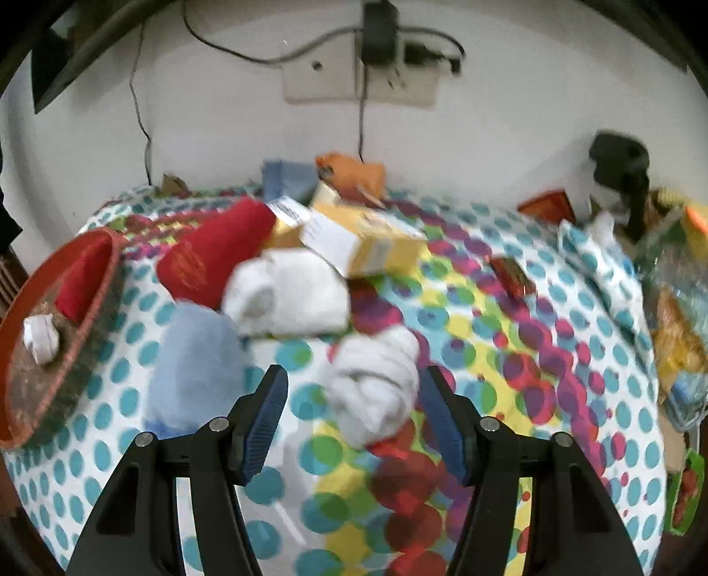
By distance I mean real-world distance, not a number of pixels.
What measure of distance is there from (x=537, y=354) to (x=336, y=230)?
0.563ft

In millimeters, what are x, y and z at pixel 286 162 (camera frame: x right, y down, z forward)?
(-73, -150, 264)

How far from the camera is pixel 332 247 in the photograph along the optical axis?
0.559 feet

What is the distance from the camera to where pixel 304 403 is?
0.505ft

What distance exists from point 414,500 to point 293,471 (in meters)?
0.07

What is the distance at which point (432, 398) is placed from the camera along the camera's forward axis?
0.324ft

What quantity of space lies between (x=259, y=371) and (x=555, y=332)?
0.23m

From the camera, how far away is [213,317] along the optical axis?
0.482 ft

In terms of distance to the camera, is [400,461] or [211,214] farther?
[211,214]

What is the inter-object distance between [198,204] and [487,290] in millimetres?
372

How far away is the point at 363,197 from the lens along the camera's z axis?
0.24 meters

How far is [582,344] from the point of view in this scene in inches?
6.73

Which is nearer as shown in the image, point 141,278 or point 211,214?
point 141,278

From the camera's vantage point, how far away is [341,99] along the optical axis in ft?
0.80

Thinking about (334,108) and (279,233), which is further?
(334,108)

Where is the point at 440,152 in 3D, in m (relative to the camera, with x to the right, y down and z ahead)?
(0.102, -0.173, 0.275)

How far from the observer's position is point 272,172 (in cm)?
26.3
